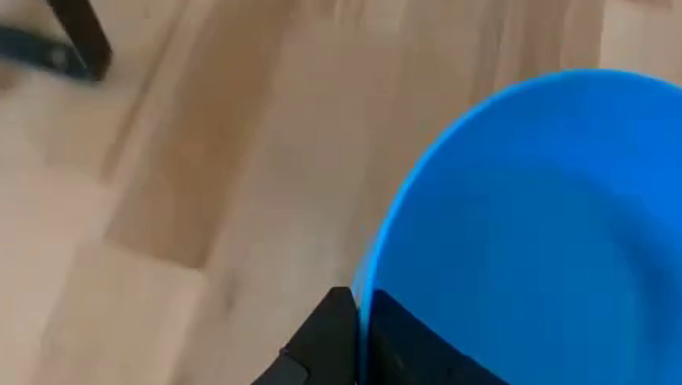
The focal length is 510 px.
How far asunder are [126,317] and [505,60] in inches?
7.19

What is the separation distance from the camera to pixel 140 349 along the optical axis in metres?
0.162

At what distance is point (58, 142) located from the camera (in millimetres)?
185

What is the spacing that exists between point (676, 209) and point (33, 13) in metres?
0.241

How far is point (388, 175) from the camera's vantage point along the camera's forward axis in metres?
0.196

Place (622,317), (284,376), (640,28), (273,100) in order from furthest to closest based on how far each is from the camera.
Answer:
(640,28)
(273,100)
(622,317)
(284,376)

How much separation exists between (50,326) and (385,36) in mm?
171

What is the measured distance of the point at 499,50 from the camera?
225 mm

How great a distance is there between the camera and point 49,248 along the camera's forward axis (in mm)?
170

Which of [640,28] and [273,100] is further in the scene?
[640,28]

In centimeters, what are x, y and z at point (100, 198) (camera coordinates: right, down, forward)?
(-8.7, 0.2, 17.9)

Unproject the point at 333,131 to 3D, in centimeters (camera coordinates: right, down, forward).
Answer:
(-0.3, -2.3, 20.1)

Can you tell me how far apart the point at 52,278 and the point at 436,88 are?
163 mm

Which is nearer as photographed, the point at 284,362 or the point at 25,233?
the point at 284,362

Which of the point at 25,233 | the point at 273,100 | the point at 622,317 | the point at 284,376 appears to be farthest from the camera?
the point at 273,100

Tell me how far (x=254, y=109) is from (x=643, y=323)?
0.151 meters

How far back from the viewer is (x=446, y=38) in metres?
0.224

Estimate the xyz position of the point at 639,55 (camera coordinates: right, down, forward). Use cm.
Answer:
(13.1, -6.0, 23.3)

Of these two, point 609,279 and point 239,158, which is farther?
point 239,158

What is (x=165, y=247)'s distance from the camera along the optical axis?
176 millimetres

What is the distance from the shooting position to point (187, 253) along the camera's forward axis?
176 millimetres

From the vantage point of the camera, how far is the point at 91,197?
0.179 m

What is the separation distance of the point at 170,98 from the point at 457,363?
16.3cm
